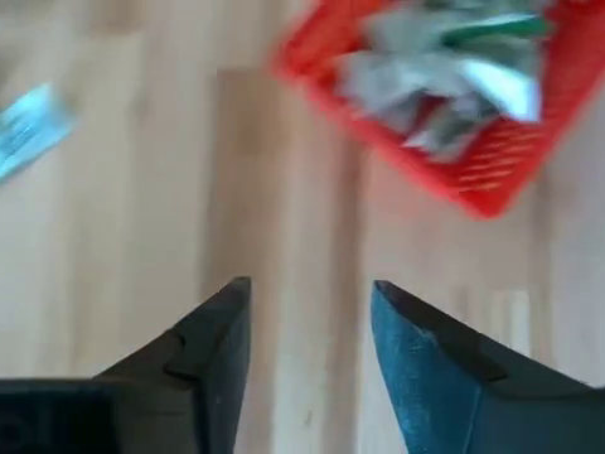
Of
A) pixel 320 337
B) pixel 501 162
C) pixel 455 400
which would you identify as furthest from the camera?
pixel 320 337

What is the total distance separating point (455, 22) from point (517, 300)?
145 millimetres

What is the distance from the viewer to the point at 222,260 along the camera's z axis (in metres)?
0.222

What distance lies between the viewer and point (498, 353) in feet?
0.226

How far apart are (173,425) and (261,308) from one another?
17.1 centimetres

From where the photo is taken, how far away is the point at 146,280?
221mm

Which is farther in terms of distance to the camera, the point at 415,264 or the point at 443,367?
the point at 415,264

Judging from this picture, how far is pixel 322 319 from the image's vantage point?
0.723 feet

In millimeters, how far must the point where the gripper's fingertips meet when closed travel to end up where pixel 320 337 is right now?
117

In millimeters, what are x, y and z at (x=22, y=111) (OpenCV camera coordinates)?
(-158, -65, 220)

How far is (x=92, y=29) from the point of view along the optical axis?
0.760 feet

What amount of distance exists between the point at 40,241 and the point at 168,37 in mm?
138

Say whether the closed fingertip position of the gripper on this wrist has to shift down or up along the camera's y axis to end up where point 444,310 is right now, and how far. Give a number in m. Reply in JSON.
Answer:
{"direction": "down", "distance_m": 0.025}

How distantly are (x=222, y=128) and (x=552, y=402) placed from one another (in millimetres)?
209

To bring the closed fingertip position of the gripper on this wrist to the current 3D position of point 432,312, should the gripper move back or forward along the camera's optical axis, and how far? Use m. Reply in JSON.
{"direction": "back", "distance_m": 0.023}

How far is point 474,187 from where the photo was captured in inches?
7.28

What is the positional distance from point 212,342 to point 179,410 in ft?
0.056

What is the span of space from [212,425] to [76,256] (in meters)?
0.189

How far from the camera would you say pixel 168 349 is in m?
0.066

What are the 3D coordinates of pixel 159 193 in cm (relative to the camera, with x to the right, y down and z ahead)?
(-8.0, -1.9, 22.5)

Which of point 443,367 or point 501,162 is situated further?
point 501,162

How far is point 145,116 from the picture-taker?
8.97 inches

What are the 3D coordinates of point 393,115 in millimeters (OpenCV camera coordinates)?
(47, -58, 216)

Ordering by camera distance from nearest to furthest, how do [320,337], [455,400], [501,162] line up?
[455,400] < [501,162] < [320,337]

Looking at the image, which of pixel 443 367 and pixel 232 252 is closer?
pixel 443 367

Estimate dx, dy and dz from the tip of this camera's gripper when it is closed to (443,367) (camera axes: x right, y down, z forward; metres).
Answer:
(0.020, 0.004, -0.038)

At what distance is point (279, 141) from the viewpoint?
0.228m
